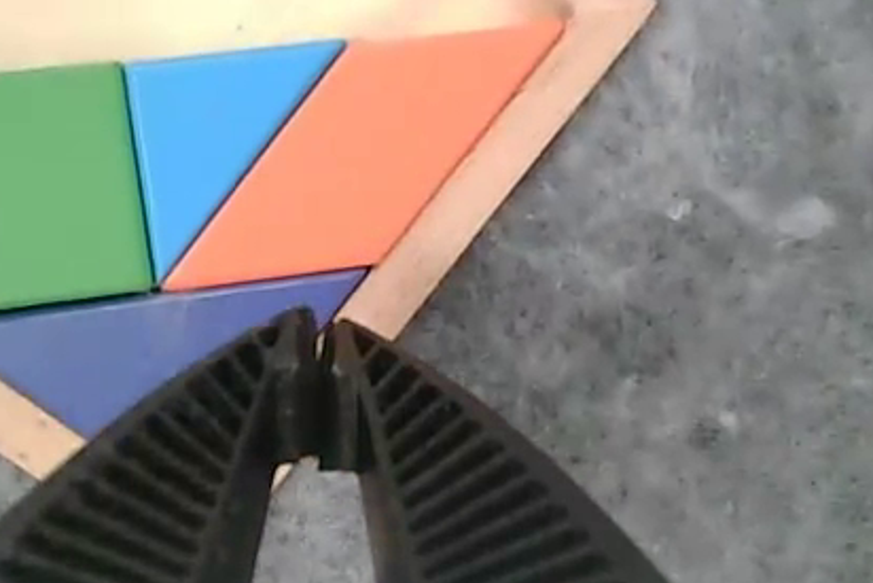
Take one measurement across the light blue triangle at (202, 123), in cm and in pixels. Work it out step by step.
Actual size ≈ 2.5 cm
Endpoints: (127, 65), (253, 162)
Size in pixels = √((253 − 127)² + (162 − 65)²) = 159 px
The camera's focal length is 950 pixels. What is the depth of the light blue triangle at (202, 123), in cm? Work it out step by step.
Depth = focal length × actual size ÷ size in pixels = 950 × 2.5 ÷ 159 = 14.9 cm
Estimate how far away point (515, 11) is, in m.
0.158
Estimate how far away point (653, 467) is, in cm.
17.1
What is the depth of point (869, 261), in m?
0.173
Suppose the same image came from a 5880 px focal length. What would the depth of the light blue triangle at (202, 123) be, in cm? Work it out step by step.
Depth = focal length × actual size ÷ size in pixels = 5880 × 2.5 ÷ 159 = 92.5 cm
